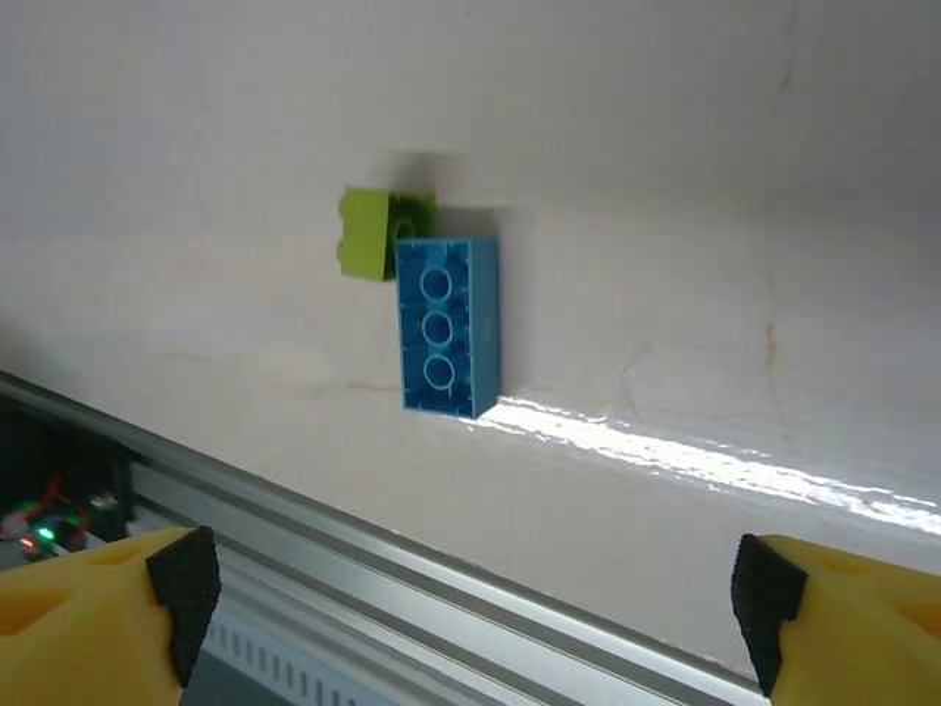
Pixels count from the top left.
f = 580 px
Could you tell me the side and height adjustment to line the gripper up with the small lime green lego near (x=377, y=216) (inches)? Just the number. Count right and up as positive. -> [-1.4, 0.9]
aligned with the blue lego near (x=449, y=305) within 1 in? Return a boolean. -> True
In the direction the fingers point, how far is the blue lego near (x=449, y=305) ahead of the jaws (inches)? Just the number. -> 5.0
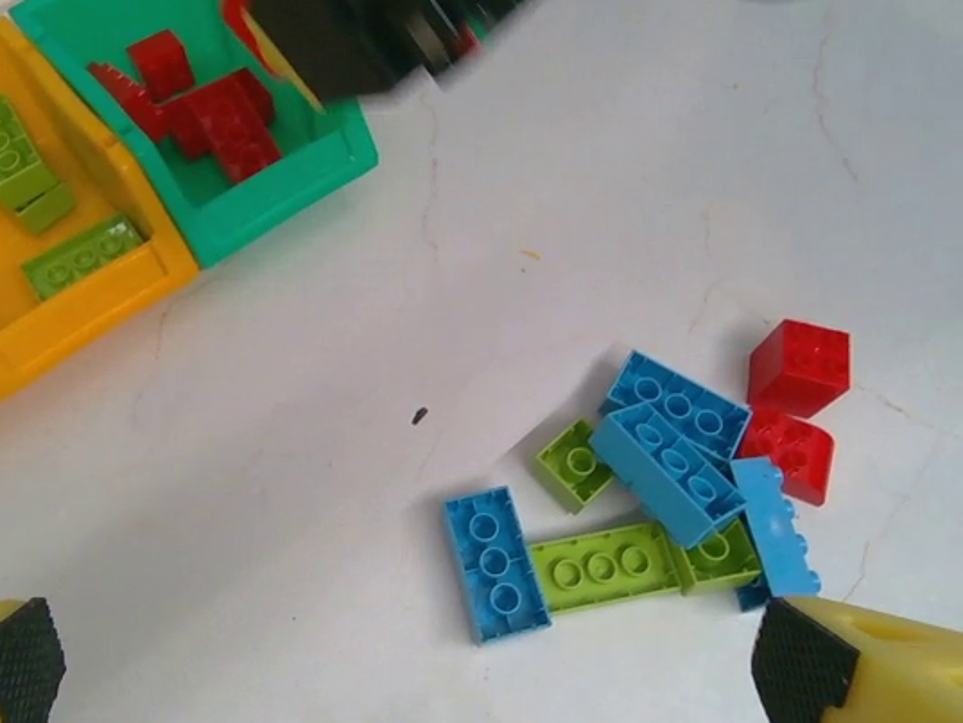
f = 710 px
In the direction the fingers point, how far is the blue brick near (x=503, y=589) ahead of the jaws (inches)? Just the number. -> 6.6
